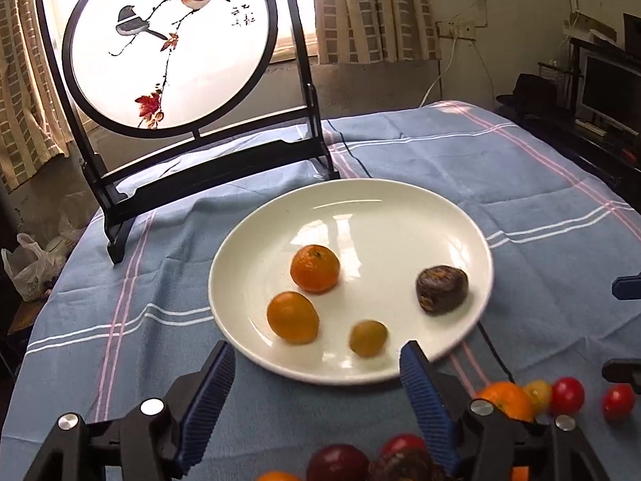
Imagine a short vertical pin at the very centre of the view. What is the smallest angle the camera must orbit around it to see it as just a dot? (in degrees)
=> 52 deg.
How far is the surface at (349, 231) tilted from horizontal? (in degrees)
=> 4 deg.
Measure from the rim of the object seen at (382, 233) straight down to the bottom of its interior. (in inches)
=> 1.2 inches.
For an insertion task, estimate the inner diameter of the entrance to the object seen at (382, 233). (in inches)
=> 9.7 inches.
